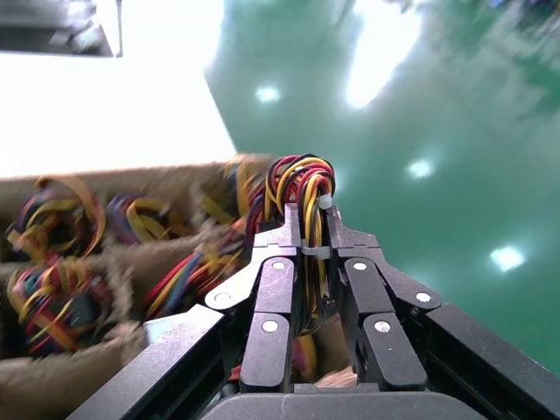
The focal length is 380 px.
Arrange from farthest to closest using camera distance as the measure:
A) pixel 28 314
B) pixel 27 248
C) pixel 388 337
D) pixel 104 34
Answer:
1. pixel 104 34
2. pixel 27 248
3. pixel 28 314
4. pixel 388 337

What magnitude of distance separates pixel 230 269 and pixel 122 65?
2.581 ft

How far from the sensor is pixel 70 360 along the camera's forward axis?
0.898 ft

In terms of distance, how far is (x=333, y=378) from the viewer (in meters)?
0.30

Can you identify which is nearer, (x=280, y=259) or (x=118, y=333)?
(x=280, y=259)

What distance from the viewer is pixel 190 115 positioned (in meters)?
0.89

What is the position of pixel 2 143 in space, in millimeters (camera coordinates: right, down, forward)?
(-484, -115, 670)

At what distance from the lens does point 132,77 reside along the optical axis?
912 millimetres

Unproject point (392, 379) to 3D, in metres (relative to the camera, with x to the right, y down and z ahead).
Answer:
(0.022, 0.033, 0.074)

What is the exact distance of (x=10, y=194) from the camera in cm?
33.9

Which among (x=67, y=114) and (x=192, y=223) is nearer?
(x=192, y=223)

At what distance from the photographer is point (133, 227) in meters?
0.36

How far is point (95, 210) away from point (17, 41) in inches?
53.05

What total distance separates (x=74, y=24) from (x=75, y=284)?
154.4cm

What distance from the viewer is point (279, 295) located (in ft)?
0.33

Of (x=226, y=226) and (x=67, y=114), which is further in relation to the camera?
(x=67, y=114)

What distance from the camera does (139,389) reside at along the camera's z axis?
73mm

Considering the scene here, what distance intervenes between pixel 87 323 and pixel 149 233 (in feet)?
0.33

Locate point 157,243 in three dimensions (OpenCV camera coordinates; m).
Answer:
(-0.114, 0.032, 0.359)

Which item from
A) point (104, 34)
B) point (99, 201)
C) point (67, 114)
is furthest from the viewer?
point (104, 34)

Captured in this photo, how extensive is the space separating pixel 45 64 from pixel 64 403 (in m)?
0.80

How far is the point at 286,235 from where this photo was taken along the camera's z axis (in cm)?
13.4

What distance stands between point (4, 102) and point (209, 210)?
0.59 metres
